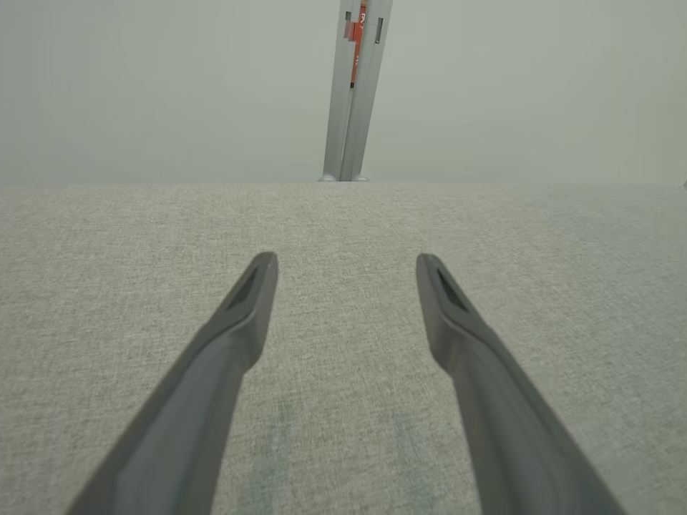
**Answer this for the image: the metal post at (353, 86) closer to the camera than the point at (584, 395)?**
no

